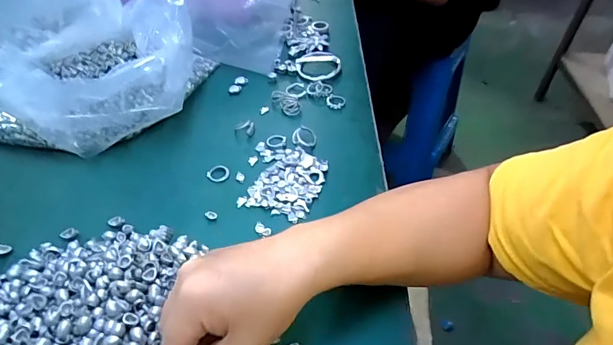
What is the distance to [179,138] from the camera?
1.496 feet

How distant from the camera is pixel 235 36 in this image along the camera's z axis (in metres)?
0.568

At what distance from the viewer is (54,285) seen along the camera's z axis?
12.16 inches

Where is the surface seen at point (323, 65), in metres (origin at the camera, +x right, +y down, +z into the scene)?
(0.021, -0.139, 0.547)

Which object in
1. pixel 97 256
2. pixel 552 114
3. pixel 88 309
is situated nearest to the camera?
pixel 88 309

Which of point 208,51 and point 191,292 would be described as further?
point 208,51

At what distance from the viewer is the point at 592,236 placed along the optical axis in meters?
0.247

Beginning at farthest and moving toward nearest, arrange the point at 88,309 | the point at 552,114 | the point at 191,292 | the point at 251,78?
1. the point at 552,114
2. the point at 251,78
3. the point at 88,309
4. the point at 191,292

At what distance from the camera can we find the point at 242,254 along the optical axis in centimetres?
26.9

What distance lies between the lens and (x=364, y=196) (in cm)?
40.4

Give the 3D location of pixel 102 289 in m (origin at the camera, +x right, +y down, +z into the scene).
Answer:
(-0.155, 0.089, 0.308)

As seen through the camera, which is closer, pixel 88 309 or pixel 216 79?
pixel 88 309

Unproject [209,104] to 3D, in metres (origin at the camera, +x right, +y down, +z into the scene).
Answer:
(-0.121, -0.084, 0.516)

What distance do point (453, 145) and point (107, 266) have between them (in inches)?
48.72

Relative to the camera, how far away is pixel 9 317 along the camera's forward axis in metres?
0.296

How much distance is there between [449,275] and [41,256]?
0.331 metres

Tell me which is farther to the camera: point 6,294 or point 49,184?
point 49,184

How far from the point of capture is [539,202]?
281 mm

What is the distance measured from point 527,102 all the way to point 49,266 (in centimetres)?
162.1

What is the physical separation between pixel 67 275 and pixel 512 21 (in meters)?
1.854

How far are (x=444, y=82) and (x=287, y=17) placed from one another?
61.1cm

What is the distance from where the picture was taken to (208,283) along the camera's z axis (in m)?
0.242

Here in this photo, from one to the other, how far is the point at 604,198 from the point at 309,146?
26.9 cm
